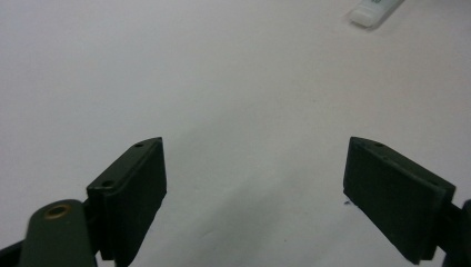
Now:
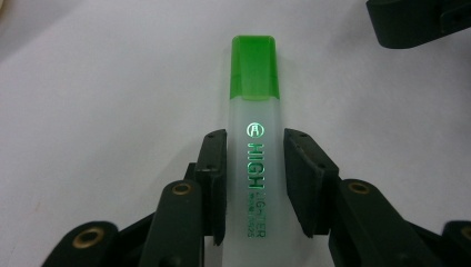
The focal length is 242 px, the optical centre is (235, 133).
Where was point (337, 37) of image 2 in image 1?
out of view
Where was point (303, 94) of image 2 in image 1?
out of view
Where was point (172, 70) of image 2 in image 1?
out of view
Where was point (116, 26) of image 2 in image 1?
out of view
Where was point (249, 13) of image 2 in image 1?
out of view
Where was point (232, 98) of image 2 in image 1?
out of view
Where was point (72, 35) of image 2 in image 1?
out of view
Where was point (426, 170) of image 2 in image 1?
[459, 16]
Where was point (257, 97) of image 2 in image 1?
out of view
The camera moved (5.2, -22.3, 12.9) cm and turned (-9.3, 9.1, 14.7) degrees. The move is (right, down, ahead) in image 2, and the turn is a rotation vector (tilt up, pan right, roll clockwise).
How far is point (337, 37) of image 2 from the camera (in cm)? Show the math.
In image 1: out of view, so can't triangulate
Depth ≈ 15.0 cm
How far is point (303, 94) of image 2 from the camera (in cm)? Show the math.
In image 1: out of view, so can't triangulate
Depth ≈ 13.3 cm
